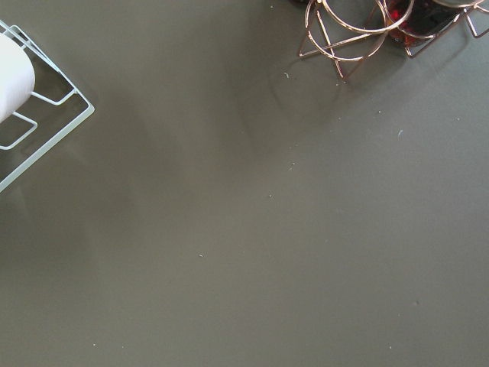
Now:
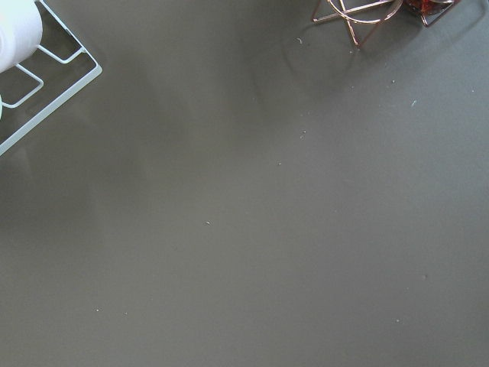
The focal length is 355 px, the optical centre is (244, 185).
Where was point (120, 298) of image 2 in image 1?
[116, 333]
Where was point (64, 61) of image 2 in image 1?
[57, 103]
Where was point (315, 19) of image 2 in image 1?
[301, 54]
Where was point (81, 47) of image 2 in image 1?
[73, 88]
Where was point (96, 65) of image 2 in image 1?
[88, 105]
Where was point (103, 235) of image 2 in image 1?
[98, 272]
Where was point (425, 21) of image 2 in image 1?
[409, 53]
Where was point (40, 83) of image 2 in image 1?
[34, 125]
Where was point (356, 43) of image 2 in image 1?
[342, 76]
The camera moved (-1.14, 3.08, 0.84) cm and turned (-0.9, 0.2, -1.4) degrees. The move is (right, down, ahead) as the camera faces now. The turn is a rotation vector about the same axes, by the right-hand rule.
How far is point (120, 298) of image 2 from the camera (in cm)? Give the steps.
Same point in image 1: (116, 333)
Lens distortion: small
Corrected for the turn = (116, 333) rotated by (0.9, -0.2, 1.4) degrees = (112, 324)
Disparity in y = 324 - 298 = 26 px
Pixels from centre = 324 - 185 = 139 px
Depth = (focal length * move down - pixels from centre * move ahead) / disparity = (355 * 3.08 - 139 * 0.84) / 26 = (1093.4 - 116.76) / 26 = 976.64 / 26 = 37.6 cm
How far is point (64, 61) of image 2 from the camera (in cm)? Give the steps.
Same point in image 1: (57, 103)
Lens distortion: small
Corrected for the turn = (57, 103) rotated by (0.9, -0.2, 1.4) degrees = (57, 92)
Disparity in y = 92 - 61 = 31 px
Pixels from centre = 92 - 185 = -93 px
Depth = (focal length * move down - pixels from centre * move ahead) / disparity = (355 * 3.08 - (-93) * 0.84) / 31 = (1093.4 - (-78.12)) / 31 = 1171.52 / 31 = 37.8 cm
